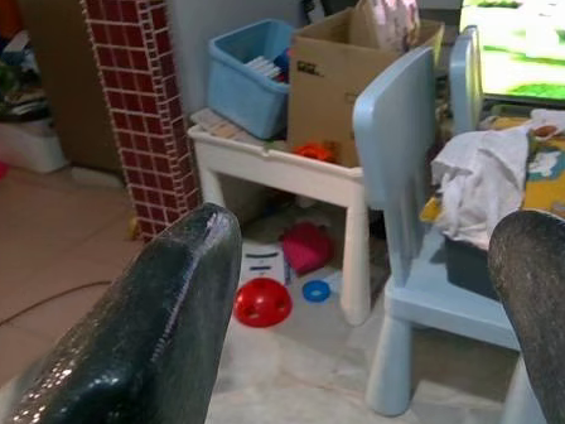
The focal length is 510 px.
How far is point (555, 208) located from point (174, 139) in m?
0.817

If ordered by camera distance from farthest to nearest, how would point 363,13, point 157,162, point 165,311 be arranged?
point 157,162 > point 363,13 > point 165,311

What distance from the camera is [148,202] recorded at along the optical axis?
1312 mm

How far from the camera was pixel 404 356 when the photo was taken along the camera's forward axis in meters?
0.929

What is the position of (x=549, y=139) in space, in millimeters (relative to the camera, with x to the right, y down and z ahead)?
(434, -118, 800)

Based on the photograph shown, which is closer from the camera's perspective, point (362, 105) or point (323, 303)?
point (362, 105)

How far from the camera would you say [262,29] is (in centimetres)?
136.4

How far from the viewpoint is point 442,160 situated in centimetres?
81.9

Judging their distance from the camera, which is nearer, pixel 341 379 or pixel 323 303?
pixel 341 379

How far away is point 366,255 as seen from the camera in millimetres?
1116

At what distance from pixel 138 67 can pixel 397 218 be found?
667 millimetres

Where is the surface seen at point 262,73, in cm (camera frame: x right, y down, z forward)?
(-4.5, -32.5, 120.6)

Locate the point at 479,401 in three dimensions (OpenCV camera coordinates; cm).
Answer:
(38.8, 37.3, 98.6)

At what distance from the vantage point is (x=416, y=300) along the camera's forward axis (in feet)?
2.834

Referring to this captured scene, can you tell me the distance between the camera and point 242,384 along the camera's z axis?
1089mm

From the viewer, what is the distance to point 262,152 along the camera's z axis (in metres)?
1.108

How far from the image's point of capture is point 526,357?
86 millimetres

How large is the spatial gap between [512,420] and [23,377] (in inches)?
38.73

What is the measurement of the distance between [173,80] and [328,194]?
441 mm

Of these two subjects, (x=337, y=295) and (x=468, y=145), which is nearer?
(x=468, y=145)

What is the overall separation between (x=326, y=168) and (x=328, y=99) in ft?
0.543

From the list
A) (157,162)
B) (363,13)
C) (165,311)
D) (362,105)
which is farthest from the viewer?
(157,162)

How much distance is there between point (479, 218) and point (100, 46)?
0.885m
